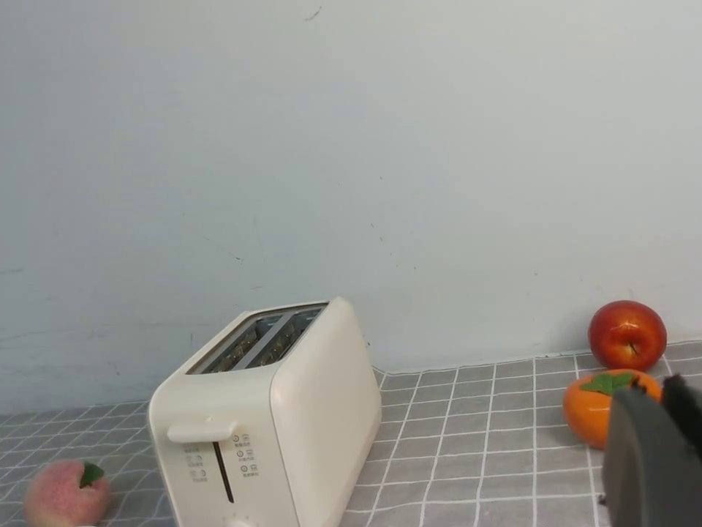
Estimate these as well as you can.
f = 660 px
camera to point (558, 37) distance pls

Approx. 70 cm

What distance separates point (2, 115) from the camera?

Approx. 90 cm

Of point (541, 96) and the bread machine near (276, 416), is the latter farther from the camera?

No

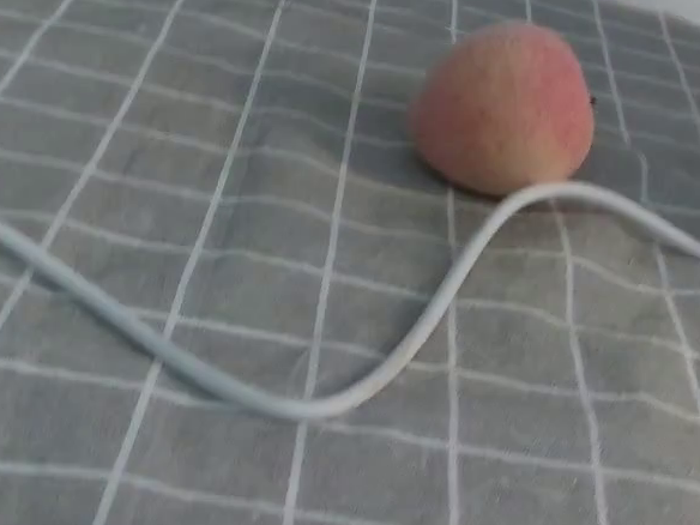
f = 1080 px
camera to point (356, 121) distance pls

Approx. 49 cm

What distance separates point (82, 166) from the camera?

Approx. 41 cm

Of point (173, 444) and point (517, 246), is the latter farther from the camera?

Yes

